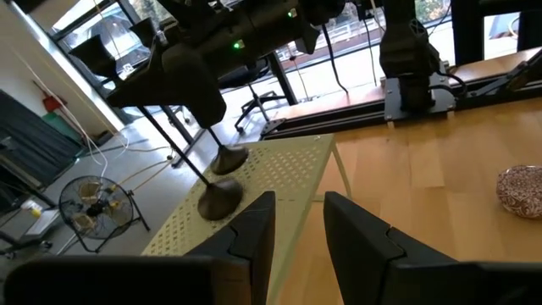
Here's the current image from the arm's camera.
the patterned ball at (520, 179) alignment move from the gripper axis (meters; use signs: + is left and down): [-0.288, 0.084]
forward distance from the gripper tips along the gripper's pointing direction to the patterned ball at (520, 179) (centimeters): 20.4
